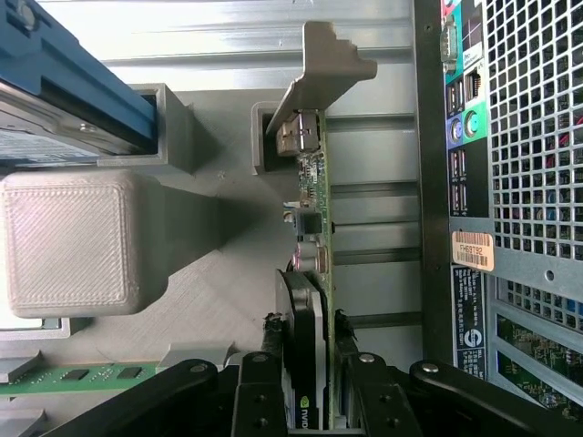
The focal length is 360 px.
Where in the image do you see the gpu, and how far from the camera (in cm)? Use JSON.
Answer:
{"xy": [311, 228], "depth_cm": 13.4}

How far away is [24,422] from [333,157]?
23.3 centimetres

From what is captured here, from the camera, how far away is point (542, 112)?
12.6 centimetres

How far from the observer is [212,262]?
0.208 m

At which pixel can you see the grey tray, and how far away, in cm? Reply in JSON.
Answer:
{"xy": [219, 283], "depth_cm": 20.9}

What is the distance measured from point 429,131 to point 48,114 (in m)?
0.174

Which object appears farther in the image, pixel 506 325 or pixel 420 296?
pixel 420 296

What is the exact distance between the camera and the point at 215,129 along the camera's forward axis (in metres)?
0.206

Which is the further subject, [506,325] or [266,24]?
[266,24]

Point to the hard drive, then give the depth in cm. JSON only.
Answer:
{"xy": [64, 100], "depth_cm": 10.1}

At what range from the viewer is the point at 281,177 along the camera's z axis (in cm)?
20.8

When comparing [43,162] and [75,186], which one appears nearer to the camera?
[75,186]

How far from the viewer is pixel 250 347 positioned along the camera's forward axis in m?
0.211

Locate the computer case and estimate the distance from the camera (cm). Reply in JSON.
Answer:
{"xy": [536, 137], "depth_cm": 12.9}

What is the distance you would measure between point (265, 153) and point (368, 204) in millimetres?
73

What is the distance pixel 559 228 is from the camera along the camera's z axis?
121 millimetres

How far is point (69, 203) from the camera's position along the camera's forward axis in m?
0.067

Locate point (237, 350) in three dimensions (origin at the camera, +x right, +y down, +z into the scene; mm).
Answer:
(-31, 75, 211)

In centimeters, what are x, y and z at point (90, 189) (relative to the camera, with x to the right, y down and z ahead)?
(-3.8, -0.6, 6.7)

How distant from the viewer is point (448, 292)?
200 mm

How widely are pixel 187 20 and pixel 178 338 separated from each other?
185 mm
